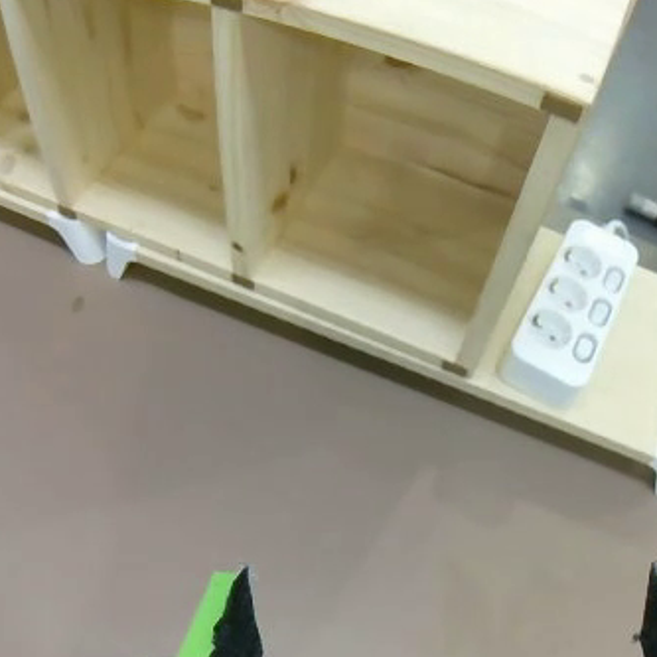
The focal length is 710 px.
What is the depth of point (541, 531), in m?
0.584
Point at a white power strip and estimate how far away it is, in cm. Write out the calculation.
Position in the image: (557, 344)
Edges: (539, 290), (611, 326)
Apparent size = √((611 - 539)² + (326 - 290)²) = 80 px
Real size ≈ 6.9 cm
Depth = focal length · real size / apparent size = 710 · 6.9 / 80 = 61.2 cm
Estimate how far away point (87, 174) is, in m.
0.573
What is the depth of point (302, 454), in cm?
57.9
